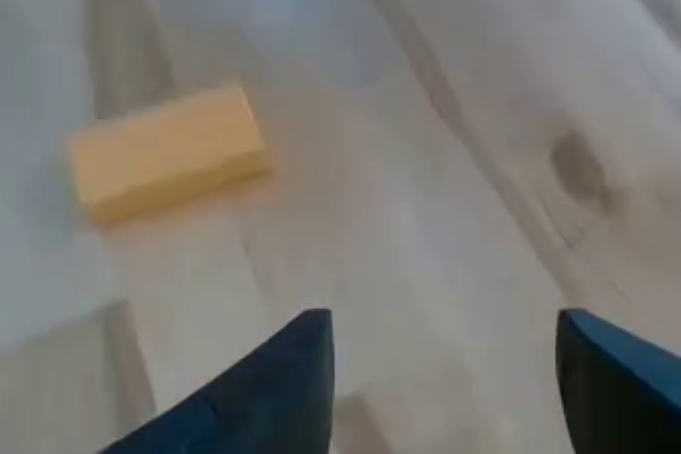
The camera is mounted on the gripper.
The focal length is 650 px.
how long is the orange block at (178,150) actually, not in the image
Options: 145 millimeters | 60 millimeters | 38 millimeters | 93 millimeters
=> 60 millimeters
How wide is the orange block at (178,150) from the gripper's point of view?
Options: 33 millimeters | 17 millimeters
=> 33 millimeters
